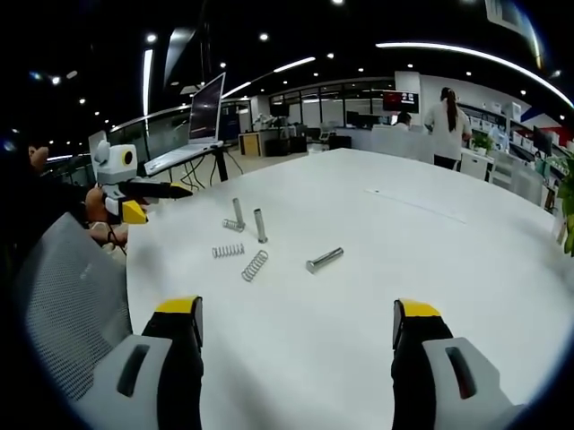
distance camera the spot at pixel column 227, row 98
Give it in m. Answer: 5.092m.
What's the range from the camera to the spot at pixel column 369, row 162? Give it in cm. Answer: 78.1cm.
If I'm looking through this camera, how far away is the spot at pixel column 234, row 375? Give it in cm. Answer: 12.6cm.
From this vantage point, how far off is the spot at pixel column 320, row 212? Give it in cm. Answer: 39.6cm.
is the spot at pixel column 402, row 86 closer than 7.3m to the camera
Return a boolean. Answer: True
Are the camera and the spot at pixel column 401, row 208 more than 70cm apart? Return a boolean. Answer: False
